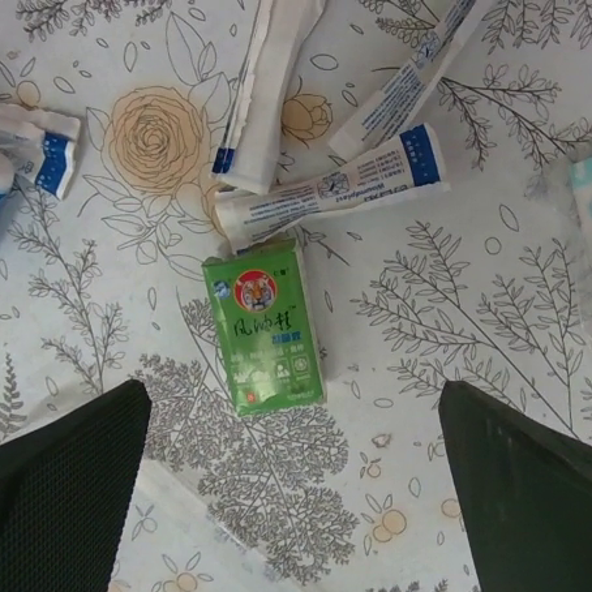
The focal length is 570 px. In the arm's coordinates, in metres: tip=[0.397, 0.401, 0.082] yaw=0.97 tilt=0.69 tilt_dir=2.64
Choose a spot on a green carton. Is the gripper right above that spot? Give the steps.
Green carton: at (256, 281)
Where the gripper would land: (308, 342)
Gap right in the picture ~ -0.019 m
Gap up in the picture ~ 0.022 m
Picture right, in the arm's axes = (cos(yaw), sin(yaw)) = (cos(0.97), sin(0.97)) = (0.565, 0.825)
Picture up, in the arm's axes = (-sin(yaw), cos(yaw)) = (-0.825, 0.565)
Move = gap right * picture right + gap up * picture up = -0.019 * (0.565, 0.825) + 0.022 * (-0.825, 0.565) = (-0.029, -0.003) m
New position = tip + move = (0.397, 0.401) + (-0.029, -0.003) = (0.368, 0.398) m
Distance to move = sqrt((-0.029)**2 + (-0.003)**2) = 0.029 m
Lined up (within 0.02 m)? 0.029 >= 0.02, so no
